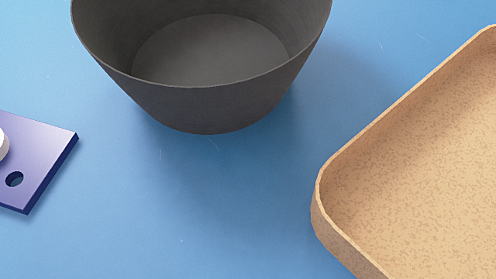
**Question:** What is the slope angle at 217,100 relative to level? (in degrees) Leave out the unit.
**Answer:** 75

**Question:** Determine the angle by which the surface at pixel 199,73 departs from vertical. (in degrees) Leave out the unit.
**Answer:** 90

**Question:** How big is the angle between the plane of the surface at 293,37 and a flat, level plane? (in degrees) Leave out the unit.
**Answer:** 72

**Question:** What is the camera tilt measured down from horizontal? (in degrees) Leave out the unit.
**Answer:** 55

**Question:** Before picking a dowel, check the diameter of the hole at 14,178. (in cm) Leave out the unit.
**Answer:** 1.7

